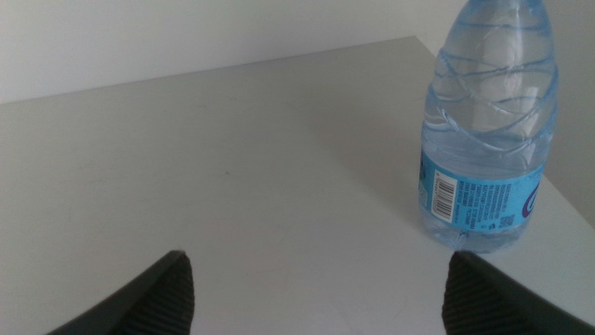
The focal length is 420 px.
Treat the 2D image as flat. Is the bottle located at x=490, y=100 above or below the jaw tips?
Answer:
Above.
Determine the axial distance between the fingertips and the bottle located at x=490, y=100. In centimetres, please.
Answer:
~10.2 cm.
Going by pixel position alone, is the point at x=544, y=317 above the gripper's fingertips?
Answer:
No.
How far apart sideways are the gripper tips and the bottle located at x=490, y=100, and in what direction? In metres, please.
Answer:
0.086 m right.
